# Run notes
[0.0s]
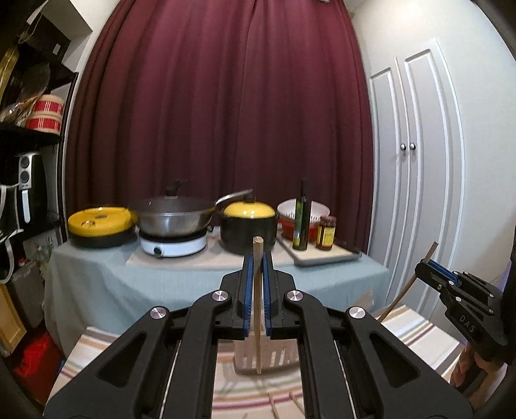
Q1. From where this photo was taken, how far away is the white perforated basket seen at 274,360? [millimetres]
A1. 320

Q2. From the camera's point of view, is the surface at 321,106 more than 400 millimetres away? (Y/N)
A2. Y

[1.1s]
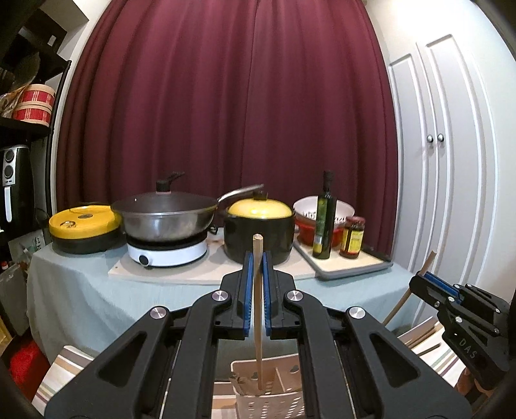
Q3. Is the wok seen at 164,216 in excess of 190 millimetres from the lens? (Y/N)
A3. Y

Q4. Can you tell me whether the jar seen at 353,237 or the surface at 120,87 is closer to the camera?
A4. jar seen at 353,237

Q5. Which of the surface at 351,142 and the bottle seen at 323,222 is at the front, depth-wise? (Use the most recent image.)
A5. bottle seen at 323,222

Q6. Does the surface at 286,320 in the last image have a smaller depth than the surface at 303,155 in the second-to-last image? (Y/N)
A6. Y

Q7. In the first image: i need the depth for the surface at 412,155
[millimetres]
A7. 794

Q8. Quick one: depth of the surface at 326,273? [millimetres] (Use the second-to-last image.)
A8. 636

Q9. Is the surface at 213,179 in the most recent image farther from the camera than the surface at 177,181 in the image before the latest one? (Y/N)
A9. Y

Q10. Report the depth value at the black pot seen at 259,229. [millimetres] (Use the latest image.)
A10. 530

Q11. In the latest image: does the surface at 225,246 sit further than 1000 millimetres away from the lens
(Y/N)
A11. N

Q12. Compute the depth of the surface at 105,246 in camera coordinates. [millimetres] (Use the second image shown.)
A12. 470

